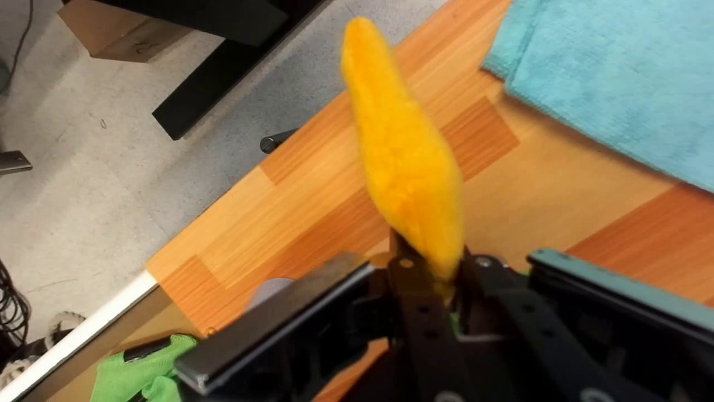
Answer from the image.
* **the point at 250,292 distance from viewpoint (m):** 0.255
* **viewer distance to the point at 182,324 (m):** 0.370
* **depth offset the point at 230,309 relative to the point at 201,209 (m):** -0.637
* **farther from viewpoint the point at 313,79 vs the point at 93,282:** point at 93,282
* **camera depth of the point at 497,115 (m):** 0.205
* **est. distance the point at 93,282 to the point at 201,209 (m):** 0.361
